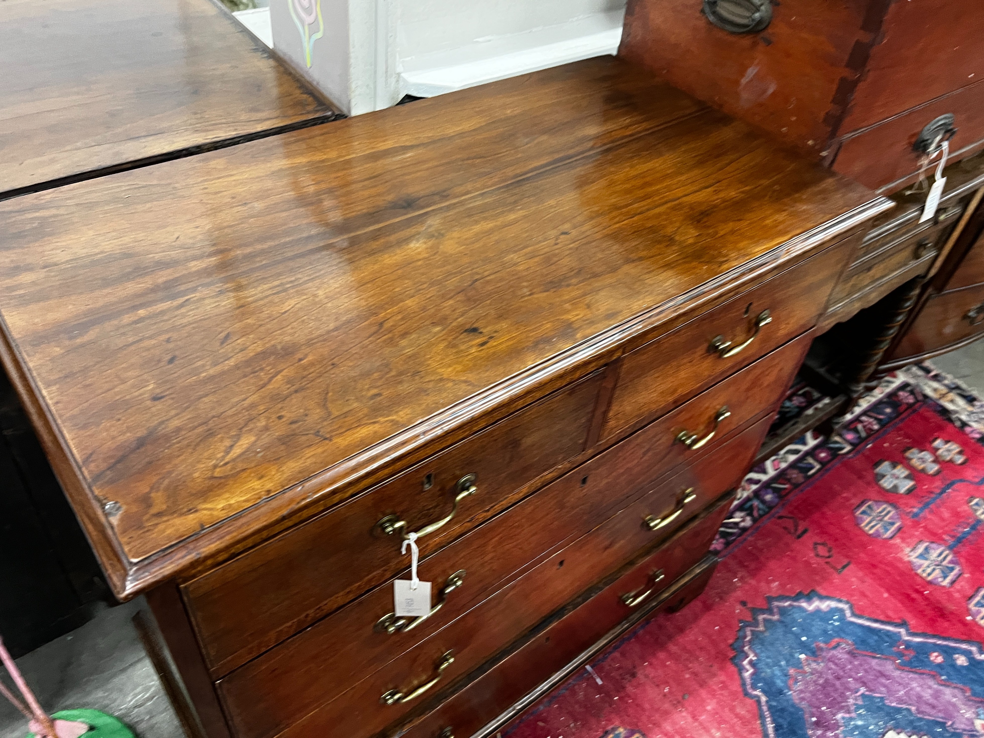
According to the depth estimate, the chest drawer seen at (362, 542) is 740 mm from the camera.
